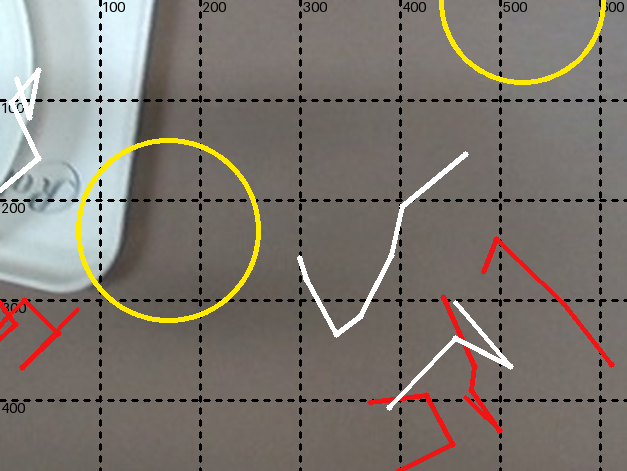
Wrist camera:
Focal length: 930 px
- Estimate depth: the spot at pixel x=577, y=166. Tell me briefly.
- Roughly 41.0 centimetres.
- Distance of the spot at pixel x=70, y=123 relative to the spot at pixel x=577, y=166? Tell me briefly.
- About 24.1 centimetres.
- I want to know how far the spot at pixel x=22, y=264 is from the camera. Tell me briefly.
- It's about 47.0 centimetres away.
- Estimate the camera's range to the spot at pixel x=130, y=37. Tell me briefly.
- The spot at pixel x=130, y=37 sits about 43.8 centimetres away.
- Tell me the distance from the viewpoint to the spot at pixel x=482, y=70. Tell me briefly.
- 41.1 centimetres, roughly.
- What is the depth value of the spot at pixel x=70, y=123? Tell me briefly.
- Somewhere near 45.2 centimetres.
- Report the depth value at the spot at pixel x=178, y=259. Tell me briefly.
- Close to 45.7 centimetres.
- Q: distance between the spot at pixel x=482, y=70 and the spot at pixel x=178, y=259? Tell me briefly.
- roughly 17.1 centimetres
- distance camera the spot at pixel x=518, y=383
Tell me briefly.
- I'd estimate 43.4 centimetres.
